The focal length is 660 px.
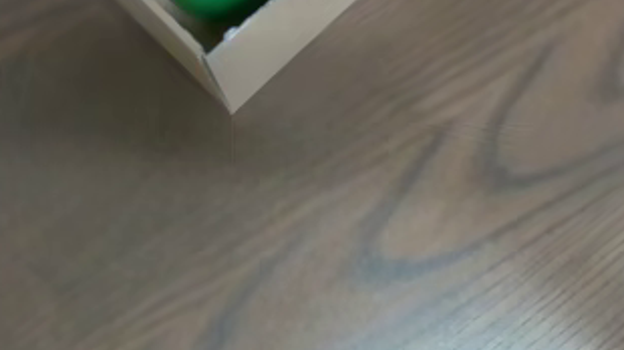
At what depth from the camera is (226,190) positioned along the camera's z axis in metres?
0.395

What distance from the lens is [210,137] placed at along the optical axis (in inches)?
15.82

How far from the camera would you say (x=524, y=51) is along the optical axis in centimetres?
40.5

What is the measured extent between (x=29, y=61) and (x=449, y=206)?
0.865 feet

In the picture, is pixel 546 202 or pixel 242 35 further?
pixel 546 202

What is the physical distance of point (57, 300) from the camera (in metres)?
0.387

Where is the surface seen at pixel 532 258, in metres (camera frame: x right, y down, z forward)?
(0.133, 0.050, 0.381)

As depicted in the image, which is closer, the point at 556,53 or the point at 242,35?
the point at 242,35

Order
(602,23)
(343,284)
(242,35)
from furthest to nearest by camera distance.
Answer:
(602,23) → (343,284) → (242,35)

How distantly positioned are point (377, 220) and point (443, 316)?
7.0 centimetres

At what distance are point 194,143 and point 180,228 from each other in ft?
0.167

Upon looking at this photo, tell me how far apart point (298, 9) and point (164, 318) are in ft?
0.619

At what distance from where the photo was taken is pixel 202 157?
40.0 cm

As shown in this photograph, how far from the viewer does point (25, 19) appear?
0.419 metres

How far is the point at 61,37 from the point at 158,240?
0.445ft

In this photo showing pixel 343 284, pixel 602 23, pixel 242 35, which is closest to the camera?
pixel 242 35

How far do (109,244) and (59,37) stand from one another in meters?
0.128

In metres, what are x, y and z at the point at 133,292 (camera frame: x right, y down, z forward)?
(-0.101, 0.068, 0.386)

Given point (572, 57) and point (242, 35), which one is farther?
point (572, 57)

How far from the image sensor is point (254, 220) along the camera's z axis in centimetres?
39.1

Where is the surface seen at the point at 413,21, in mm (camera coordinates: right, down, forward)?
(64, -95, 411)

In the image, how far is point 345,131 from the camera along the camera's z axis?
1.311ft

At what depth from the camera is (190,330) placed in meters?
0.381
